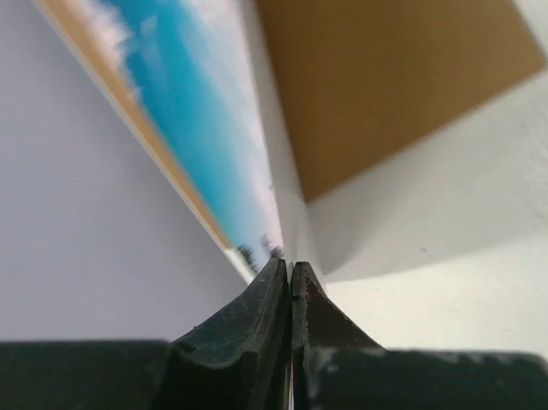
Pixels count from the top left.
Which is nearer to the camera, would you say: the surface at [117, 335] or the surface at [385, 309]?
surface at [385, 309]
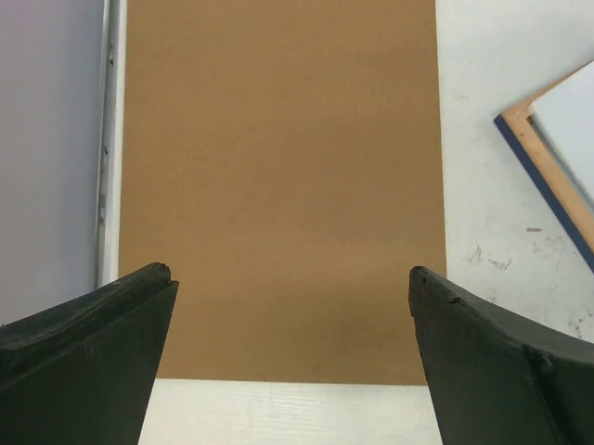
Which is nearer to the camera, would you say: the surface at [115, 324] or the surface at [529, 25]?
surface at [115, 324]
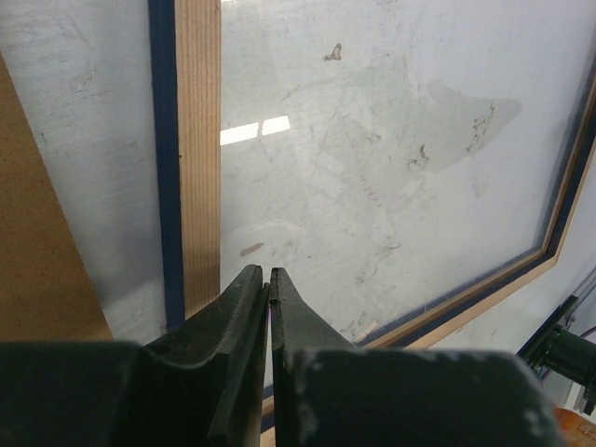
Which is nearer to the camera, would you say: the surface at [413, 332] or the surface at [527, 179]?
surface at [413, 332]
